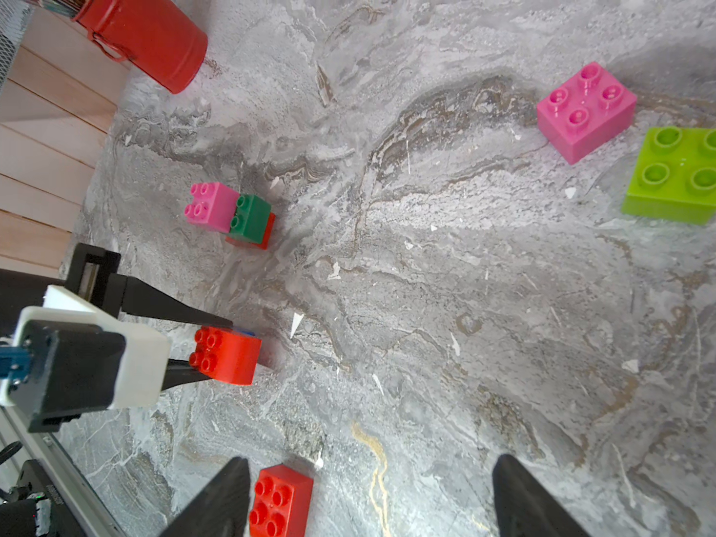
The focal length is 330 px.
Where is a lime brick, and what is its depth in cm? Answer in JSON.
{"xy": [683, 172], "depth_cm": 14.1}
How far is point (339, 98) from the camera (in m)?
0.292
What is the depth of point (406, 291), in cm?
21.7
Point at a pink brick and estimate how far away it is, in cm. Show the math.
Pixel: (585, 113)
Edge pixels: (565, 83), (608, 139)
Size in pixels = √((608 − 565)² + (139 − 83)²) = 71 px
Physical size ≈ 3.6 cm
Distance = focal length × physical size ÷ size in pixels = 330 × 3.6 ÷ 71 = 16.7 cm
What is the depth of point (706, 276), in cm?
14.5
